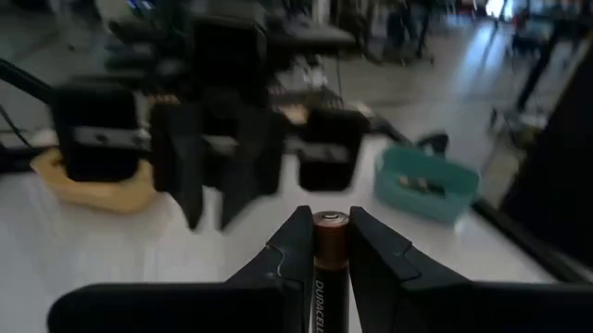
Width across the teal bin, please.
It measures about 14.6 centimeters.
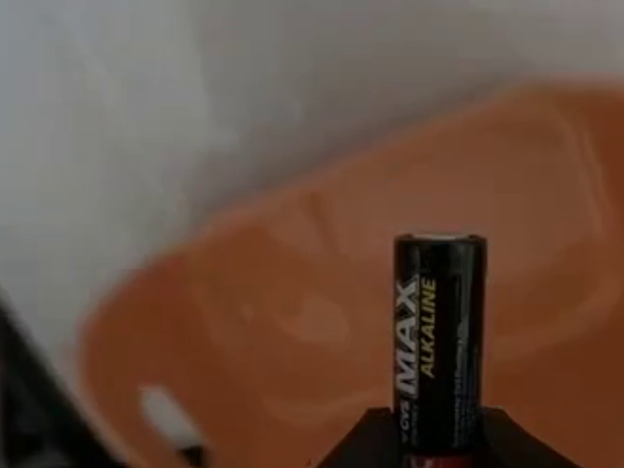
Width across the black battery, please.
It measures about 1.3 centimeters.
